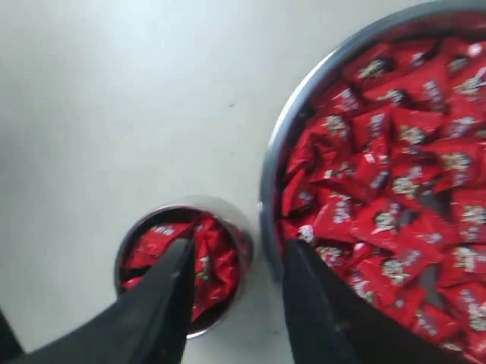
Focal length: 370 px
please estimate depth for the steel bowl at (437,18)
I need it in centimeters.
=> 22.6 cm
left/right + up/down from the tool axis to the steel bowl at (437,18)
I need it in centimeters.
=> 11.9 cm to the right and 7.6 cm up
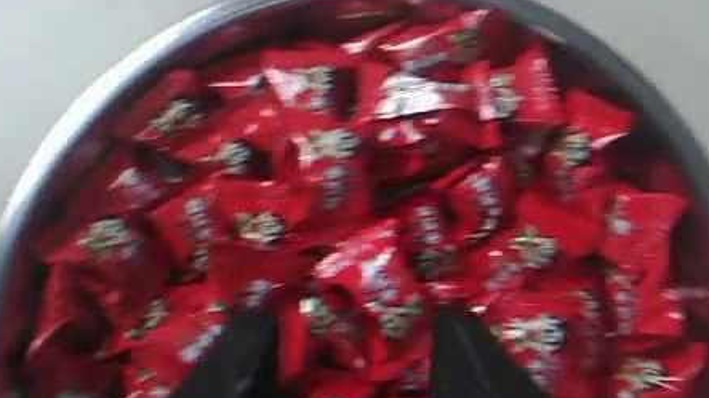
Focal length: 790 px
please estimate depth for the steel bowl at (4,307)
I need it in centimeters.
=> 23.9 cm
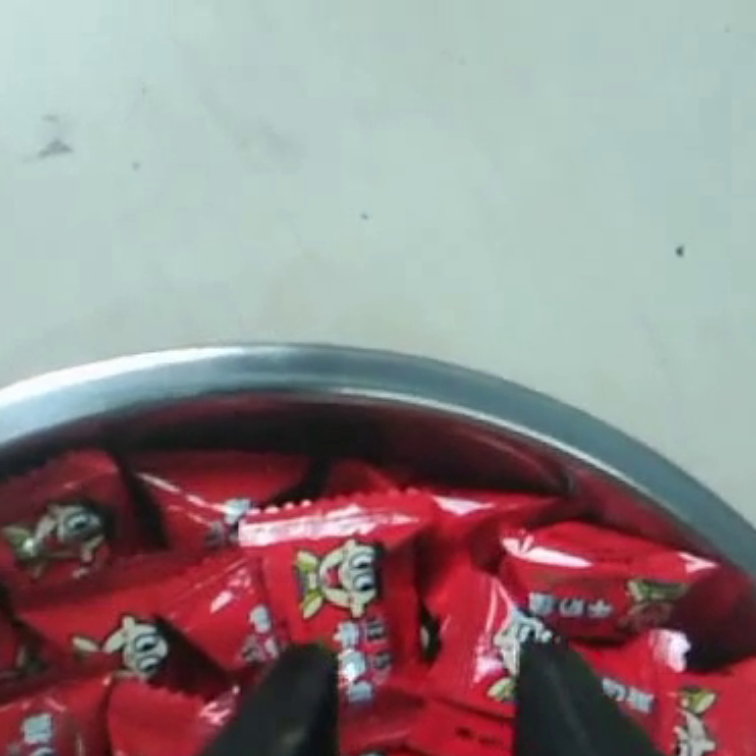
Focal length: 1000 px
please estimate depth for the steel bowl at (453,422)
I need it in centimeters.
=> 16.3 cm
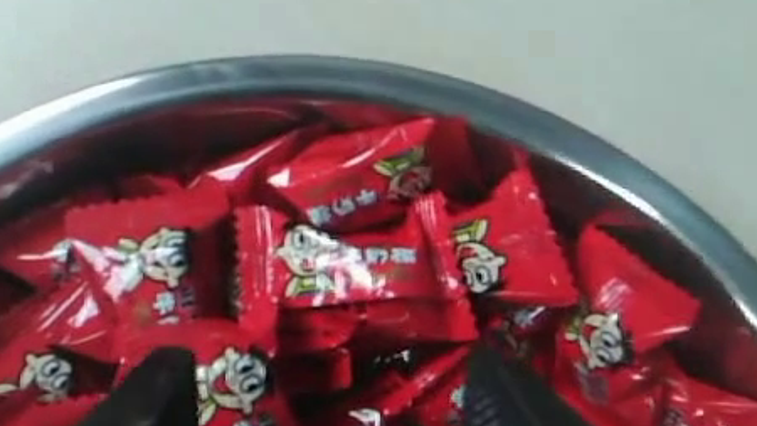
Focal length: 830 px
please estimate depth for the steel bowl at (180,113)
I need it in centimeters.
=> 16.2 cm
